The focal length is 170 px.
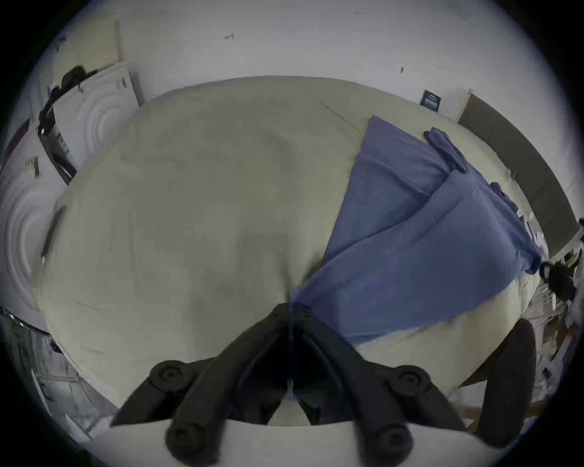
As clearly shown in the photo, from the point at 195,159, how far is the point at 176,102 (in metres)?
0.466

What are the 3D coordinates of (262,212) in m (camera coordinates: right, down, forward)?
(-0.034, -0.025, 0.194)

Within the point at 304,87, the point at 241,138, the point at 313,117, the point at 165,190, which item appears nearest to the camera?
the point at 165,190

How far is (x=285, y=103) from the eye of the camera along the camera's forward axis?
0.306 metres

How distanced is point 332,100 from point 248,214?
38.8 centimetres

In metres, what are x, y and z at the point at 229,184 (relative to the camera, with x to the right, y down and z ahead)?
(-0.077, -0.060, 0.195)

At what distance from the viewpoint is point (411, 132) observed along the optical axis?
0.301m

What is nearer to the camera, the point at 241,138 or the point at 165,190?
the point at 165,190

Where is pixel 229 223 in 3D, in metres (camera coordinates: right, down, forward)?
(-0.071, -0.013, 0.186)

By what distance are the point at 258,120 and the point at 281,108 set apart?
77 mm

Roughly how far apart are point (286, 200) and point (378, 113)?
0.381 metres

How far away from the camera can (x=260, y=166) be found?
20.6 centimetres

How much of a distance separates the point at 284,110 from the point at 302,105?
0.189 ft

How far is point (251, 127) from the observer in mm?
235

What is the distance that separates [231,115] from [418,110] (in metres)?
0.826

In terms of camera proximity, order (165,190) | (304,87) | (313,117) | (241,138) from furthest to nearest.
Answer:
(304,87)
(313,117)
(241,138)
(165,190)

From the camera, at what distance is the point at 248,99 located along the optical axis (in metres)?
0.325

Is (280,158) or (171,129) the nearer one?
(280,158)

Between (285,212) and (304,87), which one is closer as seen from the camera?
(285,212)

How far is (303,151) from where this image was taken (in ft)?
0.706

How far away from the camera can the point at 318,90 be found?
409 mm

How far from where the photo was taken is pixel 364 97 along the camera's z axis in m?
0.436

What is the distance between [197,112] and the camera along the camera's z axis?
289 millimetres
